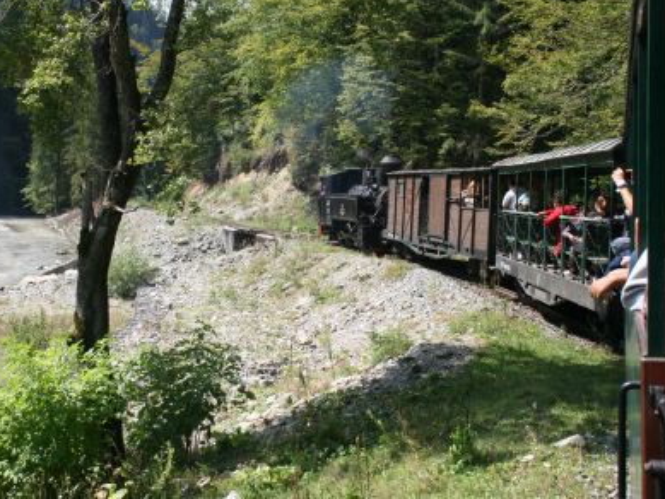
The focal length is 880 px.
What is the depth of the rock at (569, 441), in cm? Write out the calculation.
Endpoints: (552, 444), (586, 443)
Actual span: about 30.0 cm
Span in pixels = sqrt((586 - 552)^2 + (444 - 443)^2) = 34 px
Depth = focal length * actual span / span in pixels = 880 * 30.0 / 34 = 776.5 cm
